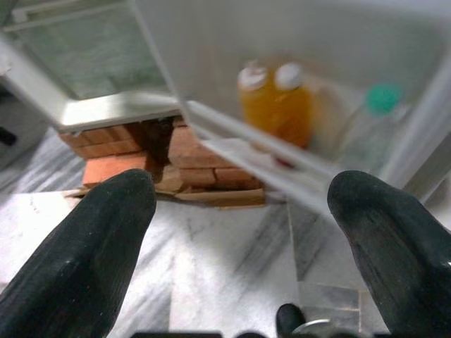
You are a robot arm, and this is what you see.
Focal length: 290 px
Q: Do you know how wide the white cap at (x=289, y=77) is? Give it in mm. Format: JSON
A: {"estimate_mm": 38}
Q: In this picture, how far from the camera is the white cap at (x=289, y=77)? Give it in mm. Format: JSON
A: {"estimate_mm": 389}
